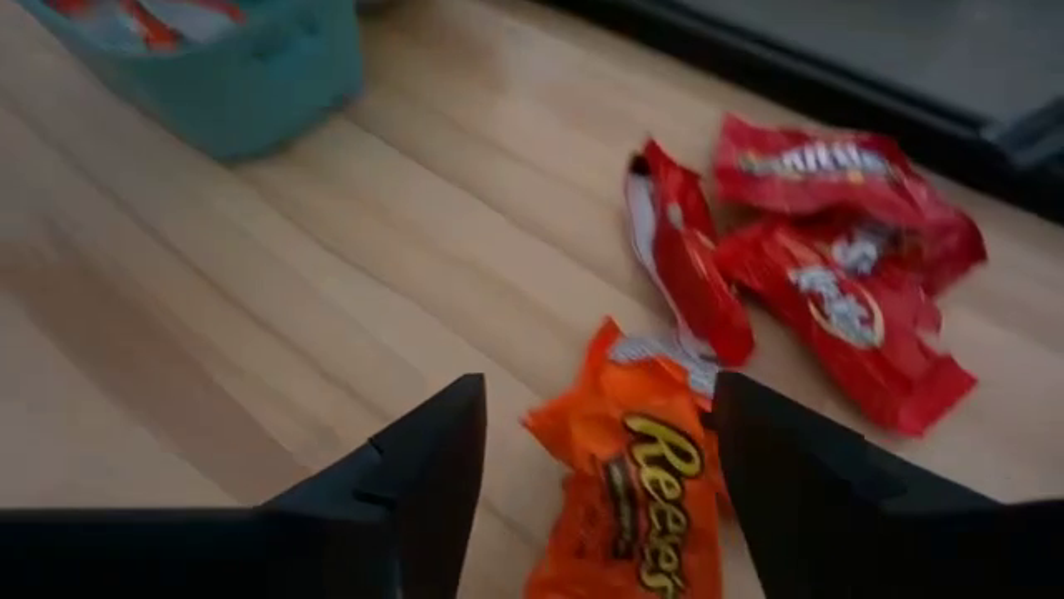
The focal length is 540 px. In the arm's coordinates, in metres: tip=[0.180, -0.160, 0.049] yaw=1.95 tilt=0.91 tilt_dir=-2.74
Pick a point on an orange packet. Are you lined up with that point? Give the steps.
Orange packet: at (640, 483)
Where the gripper would land, going straight down: (585, 434)
Offset right in the image ≈ 0.012 m
Offset up in the image ≈ -0.010 m
Image right, in the arm's axes = (cos(yaw), sin(yaw)) = (cos(1.95), sin(1.95)) = (-0.370, 0.929)
Image up, in the arm's axes = (-sin(yaw), cos(yaw)) = (-0.929, -0.370)
Move = offset right × image right + offset up × image up = 0.012 × (-0.370, 0.929) + (-0.010) × (-0.929, -0.370) = (0.005, 0.015) m
New position = tip + move = (0.180, -0.160) + (0.005, 0.015) = (0.185, -0.145) m
Length of the move = √(0.005² + 0.015²) = 0.016 m
Lined up (within 0.02 m)? 0.016 < 0.02, so yes
